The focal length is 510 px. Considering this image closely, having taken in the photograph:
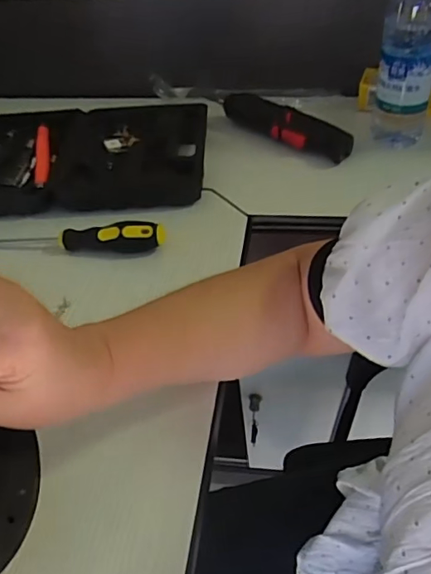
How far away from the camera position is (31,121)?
71.2cm

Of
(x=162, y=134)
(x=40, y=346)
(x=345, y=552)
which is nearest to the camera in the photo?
(x=40, y=346)

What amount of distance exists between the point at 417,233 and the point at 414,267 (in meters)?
0.023

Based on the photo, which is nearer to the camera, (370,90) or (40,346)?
(40,346)

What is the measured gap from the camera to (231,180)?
0.601 m

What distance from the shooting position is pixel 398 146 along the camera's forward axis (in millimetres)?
625

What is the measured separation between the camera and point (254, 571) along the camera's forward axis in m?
0.518

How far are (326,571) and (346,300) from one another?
30.2 centimetres

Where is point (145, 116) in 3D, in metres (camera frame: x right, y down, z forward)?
(-0.093, -0.227, 0.677)

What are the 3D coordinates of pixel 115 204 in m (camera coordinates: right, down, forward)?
(-0.111, -0.093, 0.573)

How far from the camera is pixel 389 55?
556mm

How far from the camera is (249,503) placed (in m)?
0.587

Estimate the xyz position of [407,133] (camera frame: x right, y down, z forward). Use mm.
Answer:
(242, -193, 628)

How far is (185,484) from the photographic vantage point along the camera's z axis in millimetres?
354

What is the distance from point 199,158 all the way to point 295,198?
12.1cm

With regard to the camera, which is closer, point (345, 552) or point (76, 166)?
point (345, 552)

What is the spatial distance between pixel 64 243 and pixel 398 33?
41.9cm

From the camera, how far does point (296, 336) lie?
1.308 feet

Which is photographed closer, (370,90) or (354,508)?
(354,508)

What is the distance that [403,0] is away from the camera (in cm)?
54.6

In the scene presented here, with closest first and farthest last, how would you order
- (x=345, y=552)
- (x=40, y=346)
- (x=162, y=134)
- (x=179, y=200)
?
(x=40, y=346) < (x=345, y=552) < (x=179, y=200) < (x=162, y=134)

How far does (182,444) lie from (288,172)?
35.9 cm

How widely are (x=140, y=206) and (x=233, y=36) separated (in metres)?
0.328
